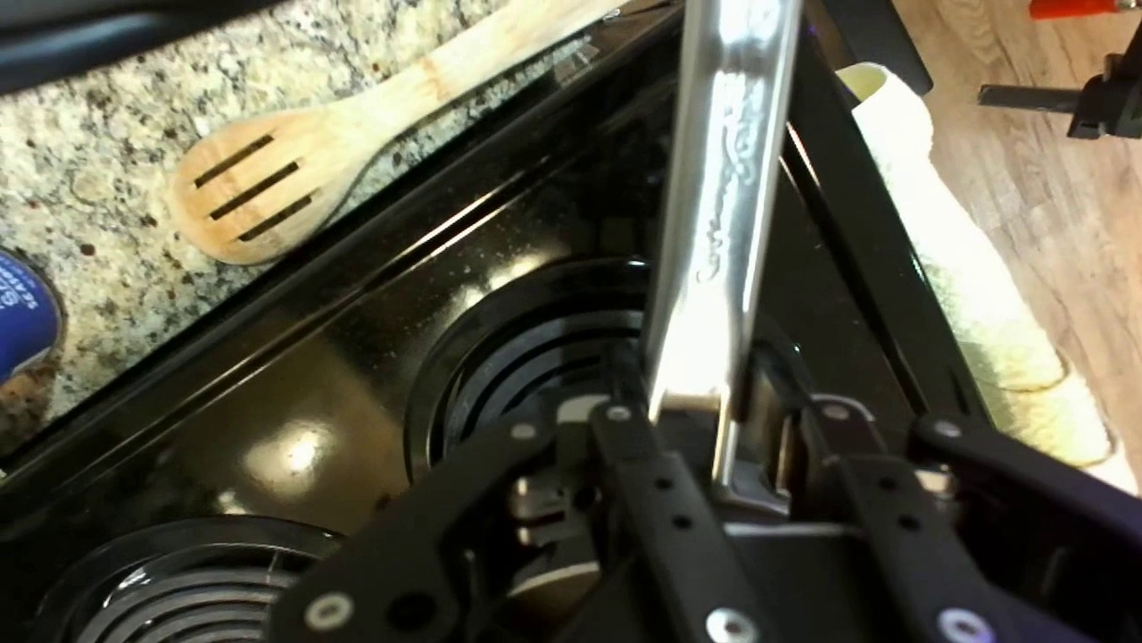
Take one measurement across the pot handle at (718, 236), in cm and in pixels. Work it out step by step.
True size ≈ 2.4 cm
Endpoints: (661, 228), (767, 243)
Size in pixels = √((767 − 661)² + (243 − 228)²) = 107 px
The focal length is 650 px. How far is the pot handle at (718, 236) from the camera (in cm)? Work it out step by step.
Depth = focal length × true size ÷ size in pixels = 650 × 2.4 ÷ 107 = 14.6 cm
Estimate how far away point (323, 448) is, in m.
0.29
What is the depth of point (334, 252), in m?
0.25
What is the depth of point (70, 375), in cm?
33.5
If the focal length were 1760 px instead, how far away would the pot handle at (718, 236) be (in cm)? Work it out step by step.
Depth = focal length × true size ÷ size in pixels = 1760 × 2.4 ÷ 107 = 39.5 cm
